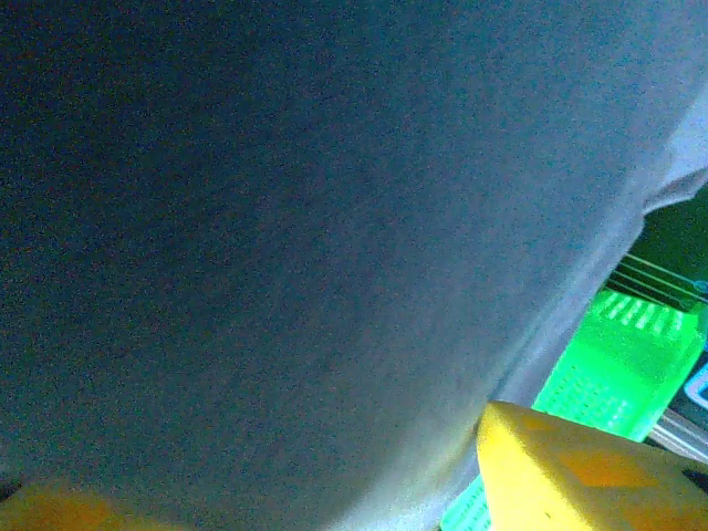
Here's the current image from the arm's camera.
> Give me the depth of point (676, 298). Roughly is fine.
approximately 0.48 m
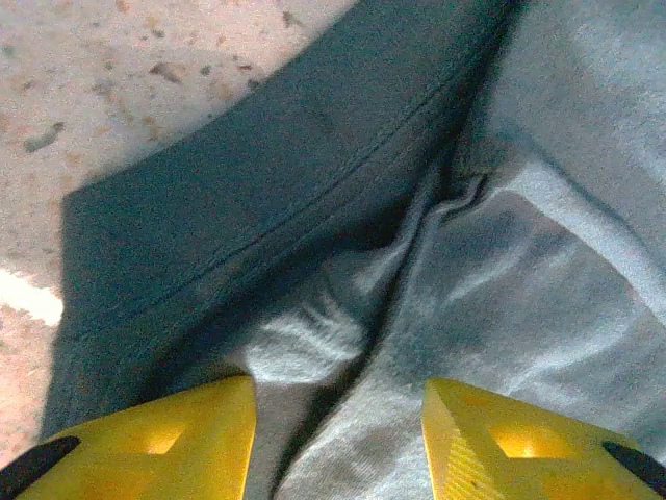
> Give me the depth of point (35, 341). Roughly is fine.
approximately 0.08 m
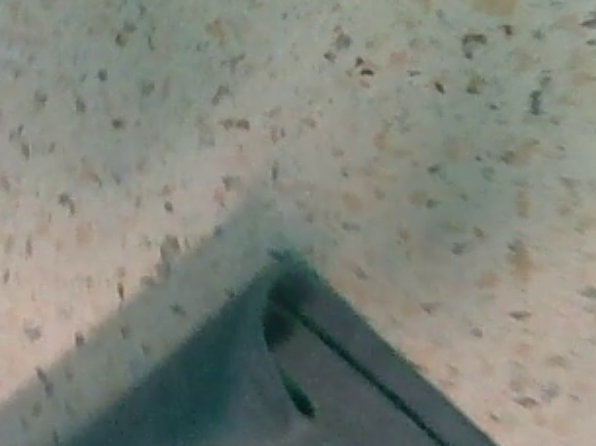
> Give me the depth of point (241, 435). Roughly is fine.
approximately 0.14 m
